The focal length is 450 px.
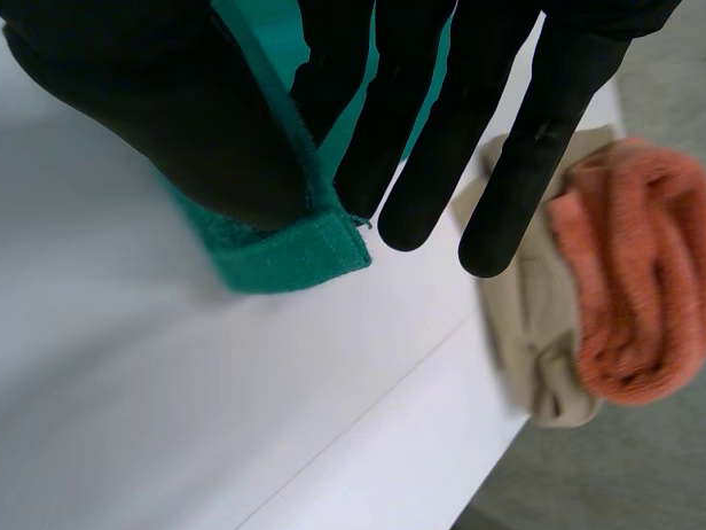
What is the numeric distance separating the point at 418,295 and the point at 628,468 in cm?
83.3

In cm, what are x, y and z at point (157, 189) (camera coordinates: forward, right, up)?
(20.8, -9.1, 3.5)

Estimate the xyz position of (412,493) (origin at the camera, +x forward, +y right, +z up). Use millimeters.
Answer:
(308, 40, -156)

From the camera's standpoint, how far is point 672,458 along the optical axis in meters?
0.809

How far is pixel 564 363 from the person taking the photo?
0.347 metres

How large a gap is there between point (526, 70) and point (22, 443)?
0.481 metres

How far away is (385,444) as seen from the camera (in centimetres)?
29.2

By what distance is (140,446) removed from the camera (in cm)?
19.8

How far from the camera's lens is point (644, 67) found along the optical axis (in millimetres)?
604

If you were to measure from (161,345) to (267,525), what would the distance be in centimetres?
11.3

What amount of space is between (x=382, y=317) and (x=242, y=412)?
10.8 centimetres

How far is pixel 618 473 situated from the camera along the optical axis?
0.900m

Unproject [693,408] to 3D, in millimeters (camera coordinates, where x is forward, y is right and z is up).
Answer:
(747, 563, -237)

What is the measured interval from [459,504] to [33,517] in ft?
0.910

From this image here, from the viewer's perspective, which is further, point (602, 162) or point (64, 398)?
point (602, 162)

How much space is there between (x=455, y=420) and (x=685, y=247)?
0.191 m

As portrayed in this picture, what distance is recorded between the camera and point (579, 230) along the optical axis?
30.4 centimetres

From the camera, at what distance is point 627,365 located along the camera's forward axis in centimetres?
30.5

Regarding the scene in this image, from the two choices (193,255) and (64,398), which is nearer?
(64,398)

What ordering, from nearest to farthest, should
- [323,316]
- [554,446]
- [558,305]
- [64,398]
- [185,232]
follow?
[64,398]
[185,232]
[323,316]
[558,305]
[554,446]

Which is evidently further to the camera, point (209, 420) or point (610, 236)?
point (610, 236)

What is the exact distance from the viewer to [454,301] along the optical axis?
1.132ft

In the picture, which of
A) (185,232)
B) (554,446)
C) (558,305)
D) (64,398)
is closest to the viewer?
(64,398)
